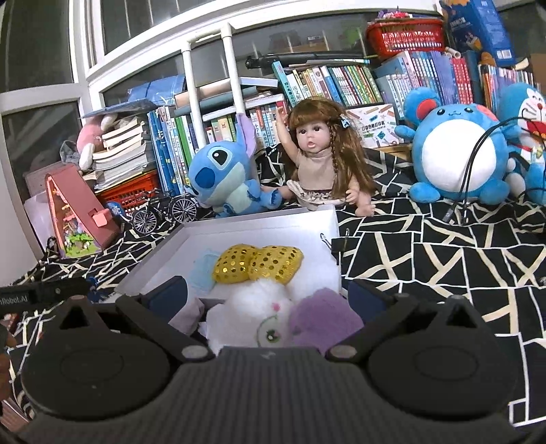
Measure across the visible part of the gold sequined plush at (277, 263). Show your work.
True size ≈ 5.8 cm
Edges: (251, 260), (299, 267)
Size in pixels = √((299 - 251)² + (267 - 260)²) = 49 px
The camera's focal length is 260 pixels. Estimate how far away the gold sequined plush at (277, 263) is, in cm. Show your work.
Distance from the camera = focal length · true size / size in pixels = 260 · 5.8 / 49 = 30.8 cm
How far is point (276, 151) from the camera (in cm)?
55.6
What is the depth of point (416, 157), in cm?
41.6
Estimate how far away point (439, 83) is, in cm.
46.1
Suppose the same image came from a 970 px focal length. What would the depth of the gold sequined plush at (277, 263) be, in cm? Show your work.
Distance from the camera = focal length · true size / size in pixels = 970 · 5.8 / 49 = 114.8 cm
